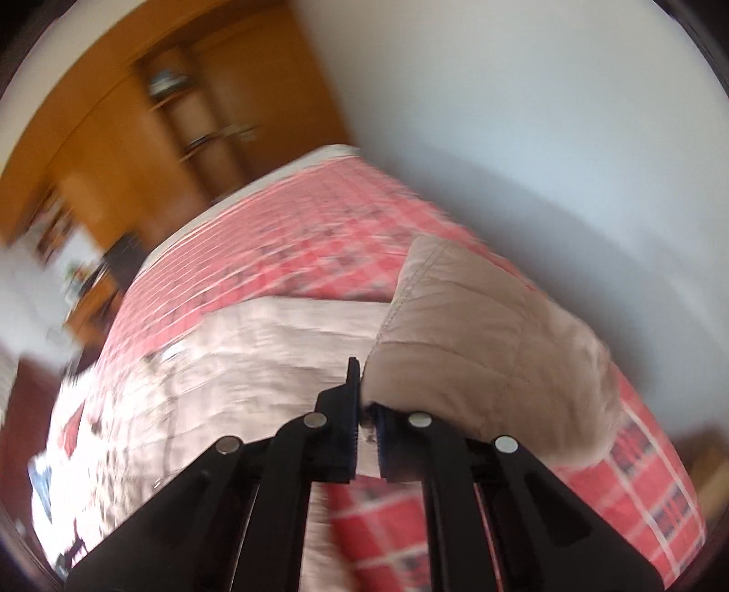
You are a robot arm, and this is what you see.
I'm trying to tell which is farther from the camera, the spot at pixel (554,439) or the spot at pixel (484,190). The spot at pixel (484,190) lies farther out.
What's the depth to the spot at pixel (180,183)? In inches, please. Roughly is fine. I'd estimate 63 in.
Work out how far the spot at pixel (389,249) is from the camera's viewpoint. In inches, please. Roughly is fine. 15 in.
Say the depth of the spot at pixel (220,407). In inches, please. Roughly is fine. The depth is 11 in.
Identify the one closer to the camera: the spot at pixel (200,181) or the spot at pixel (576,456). The spot at pixel (576,456), by the look of it.
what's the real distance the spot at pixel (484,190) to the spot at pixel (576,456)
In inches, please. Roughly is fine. I'd say 41 in.
